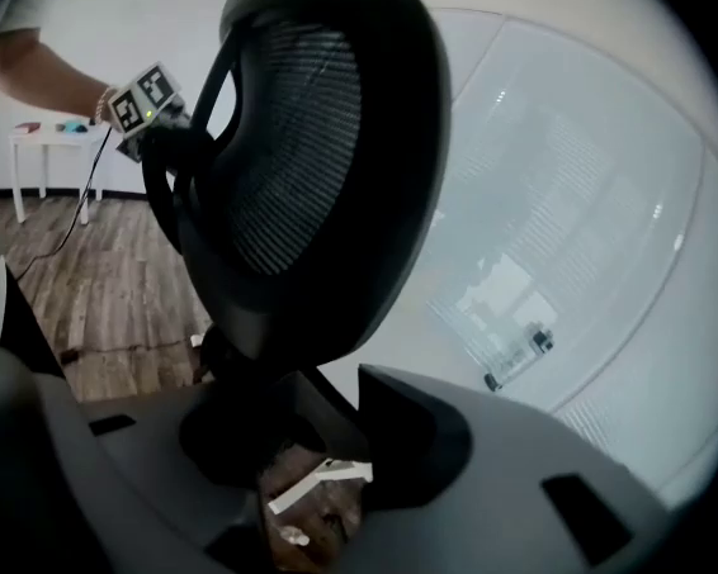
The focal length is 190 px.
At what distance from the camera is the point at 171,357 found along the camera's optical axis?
76.0 centimetres

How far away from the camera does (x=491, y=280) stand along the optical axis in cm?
59.7

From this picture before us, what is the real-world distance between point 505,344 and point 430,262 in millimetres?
397

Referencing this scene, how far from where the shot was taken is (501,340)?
0.590 metres

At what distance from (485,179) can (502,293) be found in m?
0.396

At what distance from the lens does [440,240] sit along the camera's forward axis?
0.677 m

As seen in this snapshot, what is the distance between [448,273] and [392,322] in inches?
10.97

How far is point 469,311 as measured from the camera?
64.5cm

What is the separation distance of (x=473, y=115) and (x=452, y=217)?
42.4cm

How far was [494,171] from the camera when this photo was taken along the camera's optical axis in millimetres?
535

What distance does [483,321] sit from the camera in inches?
24.46

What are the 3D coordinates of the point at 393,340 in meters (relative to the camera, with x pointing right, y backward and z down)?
(0.135, -0.727, 0.205)

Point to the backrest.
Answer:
[302,167]

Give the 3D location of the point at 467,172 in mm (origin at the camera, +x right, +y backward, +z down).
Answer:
(402, -586, -403)

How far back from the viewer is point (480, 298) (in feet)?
2.045
